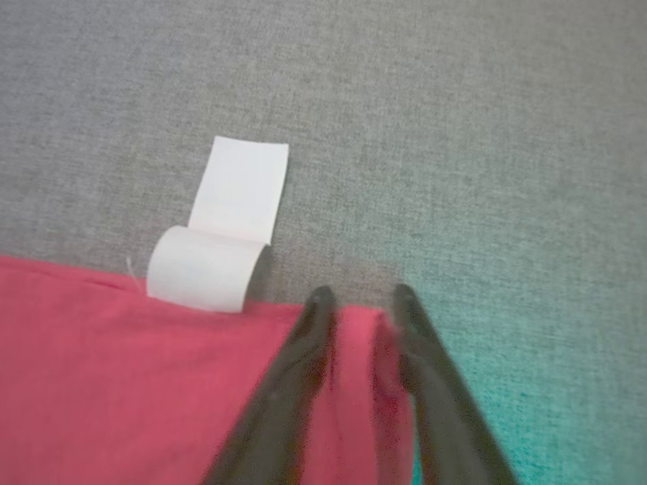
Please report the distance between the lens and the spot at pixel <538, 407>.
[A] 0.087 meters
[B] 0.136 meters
A
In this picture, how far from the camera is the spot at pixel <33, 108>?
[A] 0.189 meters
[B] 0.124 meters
B
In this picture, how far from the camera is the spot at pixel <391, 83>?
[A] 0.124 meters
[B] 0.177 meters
A
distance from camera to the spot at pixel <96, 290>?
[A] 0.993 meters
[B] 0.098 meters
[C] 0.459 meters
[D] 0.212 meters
B
